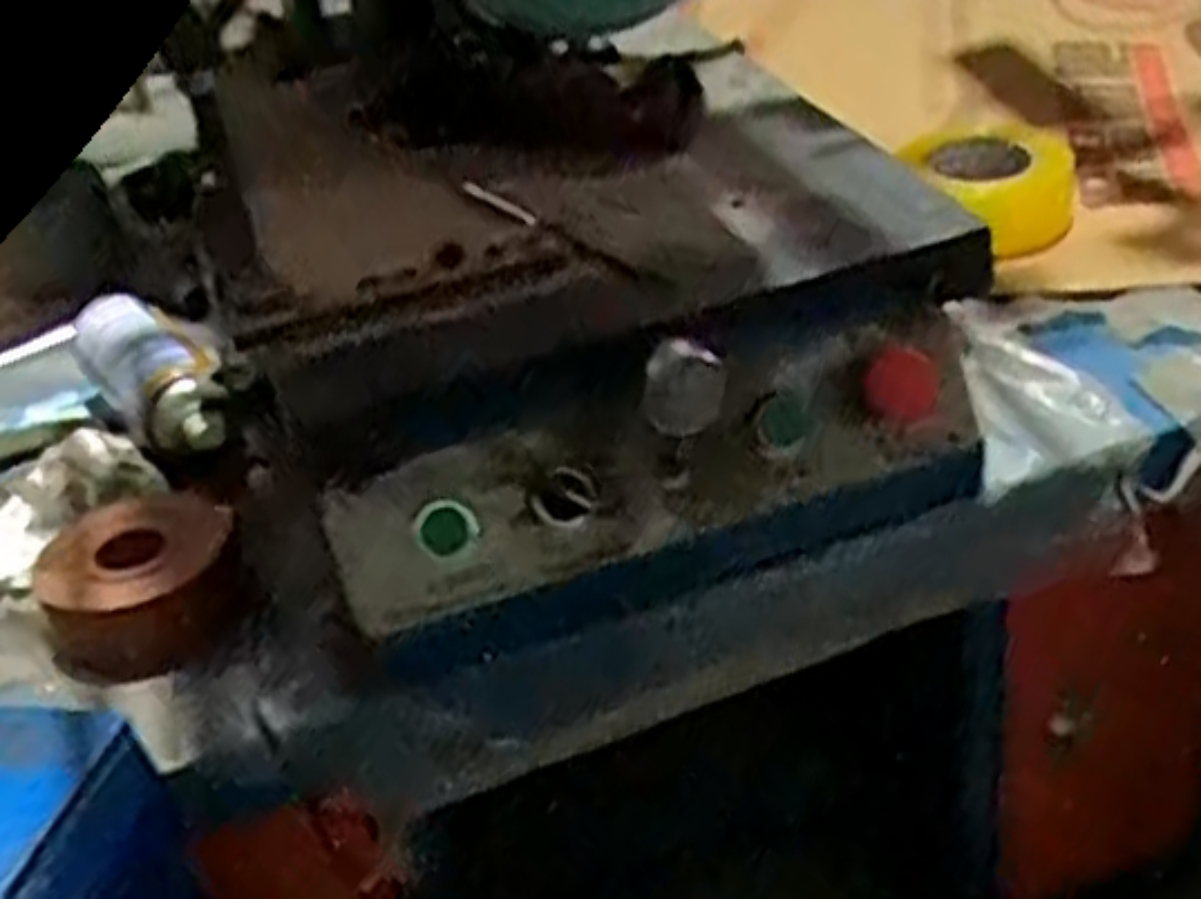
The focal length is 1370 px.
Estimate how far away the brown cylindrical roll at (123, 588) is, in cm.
71.3
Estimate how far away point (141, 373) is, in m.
0.837
